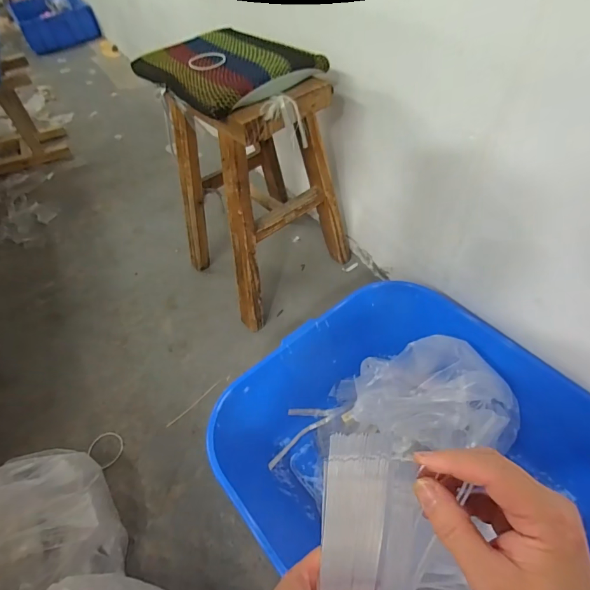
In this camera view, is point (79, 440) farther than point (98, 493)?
Yes

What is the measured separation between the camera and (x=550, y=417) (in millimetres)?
637

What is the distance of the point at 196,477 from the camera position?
738mm

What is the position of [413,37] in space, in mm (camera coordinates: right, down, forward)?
(182, -396, 600)

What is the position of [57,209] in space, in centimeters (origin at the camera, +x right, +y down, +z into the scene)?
(-77.7, -28.0, 127.9)

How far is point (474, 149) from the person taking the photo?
601 millimetres

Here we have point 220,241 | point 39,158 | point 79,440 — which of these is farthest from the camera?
point 39,158

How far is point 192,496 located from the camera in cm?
71.4

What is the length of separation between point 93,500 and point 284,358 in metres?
0.384

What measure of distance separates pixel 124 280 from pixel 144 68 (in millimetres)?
558

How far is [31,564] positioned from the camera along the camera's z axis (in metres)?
0.589

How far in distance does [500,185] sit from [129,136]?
143.4cm

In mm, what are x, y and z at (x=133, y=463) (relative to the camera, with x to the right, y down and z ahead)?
(-316, 329, 766)

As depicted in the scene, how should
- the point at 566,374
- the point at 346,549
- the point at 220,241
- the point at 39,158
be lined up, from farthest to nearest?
the point at 39,158, the point at 220,241, the point at 566,374, the point at 346,549

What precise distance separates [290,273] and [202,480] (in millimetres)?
543

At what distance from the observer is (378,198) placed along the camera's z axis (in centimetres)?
85.0

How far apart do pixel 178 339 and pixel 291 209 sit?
0.415m

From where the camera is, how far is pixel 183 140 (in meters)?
0.787

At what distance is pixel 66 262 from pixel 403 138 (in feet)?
3.180

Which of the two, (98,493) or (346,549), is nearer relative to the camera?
(346,549)

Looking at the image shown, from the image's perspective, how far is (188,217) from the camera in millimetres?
940

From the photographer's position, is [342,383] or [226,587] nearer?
[226,587]

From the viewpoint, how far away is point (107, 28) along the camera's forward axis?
208.5cm
